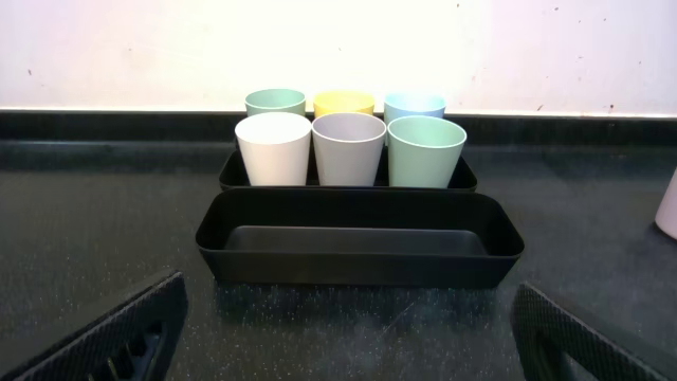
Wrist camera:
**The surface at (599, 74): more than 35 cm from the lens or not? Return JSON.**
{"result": true}

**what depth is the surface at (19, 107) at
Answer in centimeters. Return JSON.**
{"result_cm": 49.6}

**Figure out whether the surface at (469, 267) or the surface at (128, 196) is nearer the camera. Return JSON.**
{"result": "surface at (469, 267)"}

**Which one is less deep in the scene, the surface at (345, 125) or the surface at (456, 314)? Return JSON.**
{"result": "surface at (456, 314)"}

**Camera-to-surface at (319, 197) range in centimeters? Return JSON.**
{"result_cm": 32.9}

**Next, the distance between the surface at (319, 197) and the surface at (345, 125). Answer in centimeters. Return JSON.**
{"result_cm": 9.7}

